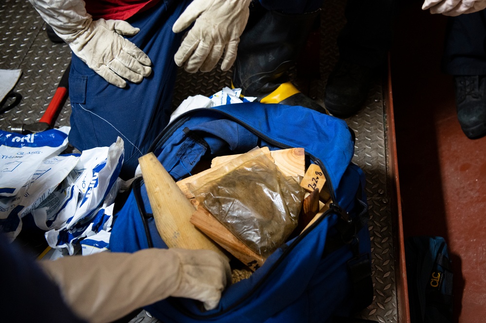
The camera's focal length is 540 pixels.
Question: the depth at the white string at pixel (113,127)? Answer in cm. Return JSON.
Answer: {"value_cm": 152.4}

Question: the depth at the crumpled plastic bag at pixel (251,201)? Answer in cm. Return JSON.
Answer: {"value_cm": 119.6}

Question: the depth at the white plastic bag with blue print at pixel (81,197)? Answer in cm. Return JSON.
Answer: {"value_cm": 135.6}

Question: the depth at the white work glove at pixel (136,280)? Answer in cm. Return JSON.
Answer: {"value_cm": 92.0}

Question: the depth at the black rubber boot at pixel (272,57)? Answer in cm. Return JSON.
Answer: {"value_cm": 158.7}

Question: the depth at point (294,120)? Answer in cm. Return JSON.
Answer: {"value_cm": 135.7}

